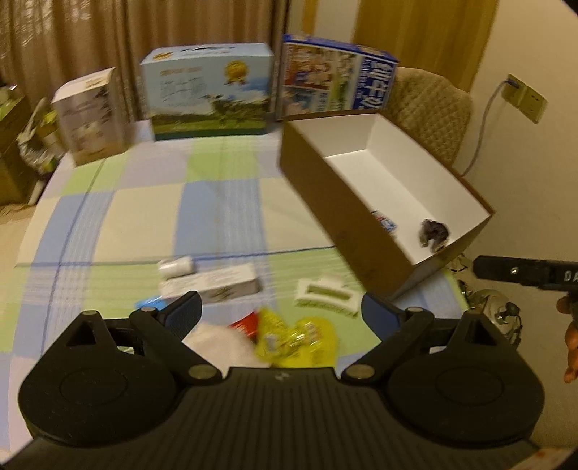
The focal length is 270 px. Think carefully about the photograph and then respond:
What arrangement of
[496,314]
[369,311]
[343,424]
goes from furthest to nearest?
1. [496,314]
2. [369,311]
3. [343,424]

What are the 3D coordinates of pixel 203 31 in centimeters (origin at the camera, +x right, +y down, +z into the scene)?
(-40.9, -102.7, 108.8)

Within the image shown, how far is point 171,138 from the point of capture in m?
0.561

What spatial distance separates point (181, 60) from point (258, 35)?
93.2 centimetres

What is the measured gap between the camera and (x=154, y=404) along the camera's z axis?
0.044 m

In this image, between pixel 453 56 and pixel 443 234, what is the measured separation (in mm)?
637

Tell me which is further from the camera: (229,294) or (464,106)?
(464,106)

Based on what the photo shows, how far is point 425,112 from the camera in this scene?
688 millimetres

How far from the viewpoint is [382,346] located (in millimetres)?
70

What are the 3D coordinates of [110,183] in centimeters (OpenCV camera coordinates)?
(-34.6, -9.1, 45.8)

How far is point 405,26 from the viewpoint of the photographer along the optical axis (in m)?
0.518

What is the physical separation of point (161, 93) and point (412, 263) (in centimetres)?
54.7

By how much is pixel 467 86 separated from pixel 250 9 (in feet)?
3.455

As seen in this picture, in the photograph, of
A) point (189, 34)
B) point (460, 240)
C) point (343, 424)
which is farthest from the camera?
point (189, 34)

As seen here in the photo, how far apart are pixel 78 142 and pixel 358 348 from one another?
654mm

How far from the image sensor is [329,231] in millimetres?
420

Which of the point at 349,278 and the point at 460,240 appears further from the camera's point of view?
the point at 349,278

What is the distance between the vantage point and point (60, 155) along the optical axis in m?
0.676

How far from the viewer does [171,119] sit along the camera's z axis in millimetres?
524

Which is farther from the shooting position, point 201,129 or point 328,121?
point 201,129

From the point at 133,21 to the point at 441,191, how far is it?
146.4cm

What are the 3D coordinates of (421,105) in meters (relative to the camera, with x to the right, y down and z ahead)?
(0.415, -0.369, 0.666)

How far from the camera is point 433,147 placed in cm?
78.4
